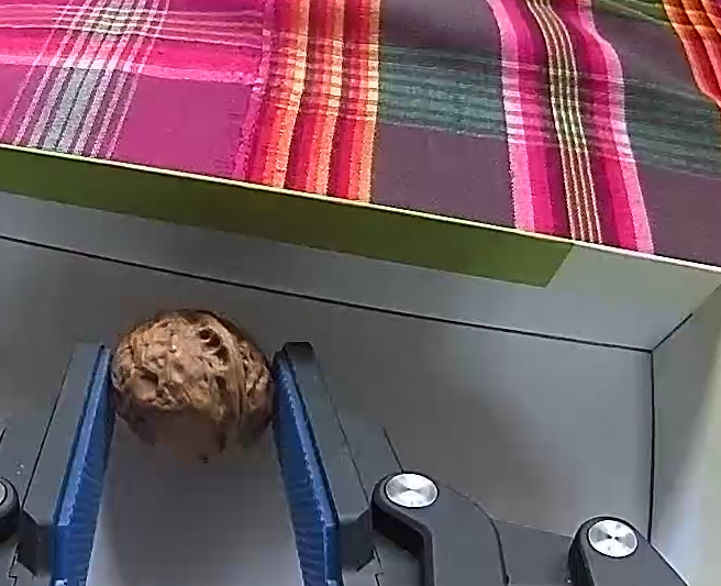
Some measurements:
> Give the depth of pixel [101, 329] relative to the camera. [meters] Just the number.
0.134
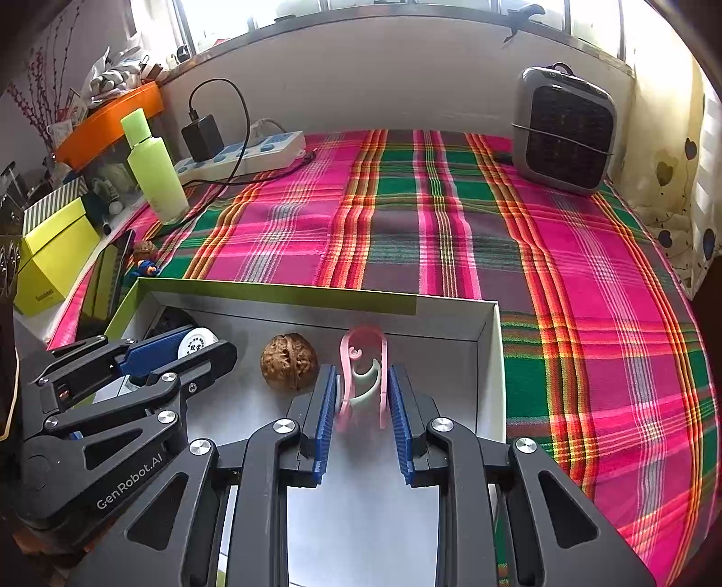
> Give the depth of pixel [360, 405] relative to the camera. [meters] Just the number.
0.123
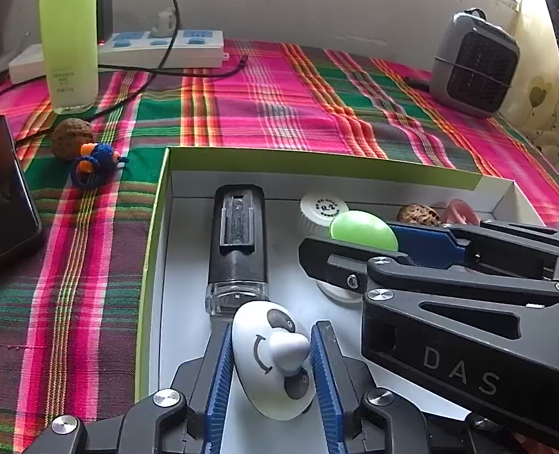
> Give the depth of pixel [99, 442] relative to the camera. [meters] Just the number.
0.060
